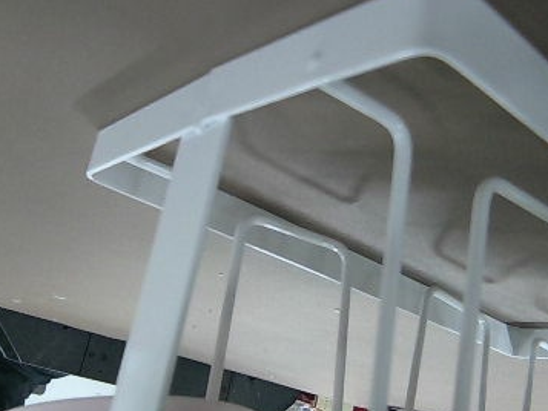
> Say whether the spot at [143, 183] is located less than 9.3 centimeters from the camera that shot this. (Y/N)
N.
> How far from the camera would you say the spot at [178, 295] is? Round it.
Around 15 centimeters.
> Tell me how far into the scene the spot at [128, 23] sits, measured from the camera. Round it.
Around 16 centimeters.
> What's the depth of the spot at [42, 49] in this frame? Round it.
Around 18 centimeters.
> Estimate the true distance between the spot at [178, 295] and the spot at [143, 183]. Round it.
Around 9 centimeters.
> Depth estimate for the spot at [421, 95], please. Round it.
Around 16 centimeters.
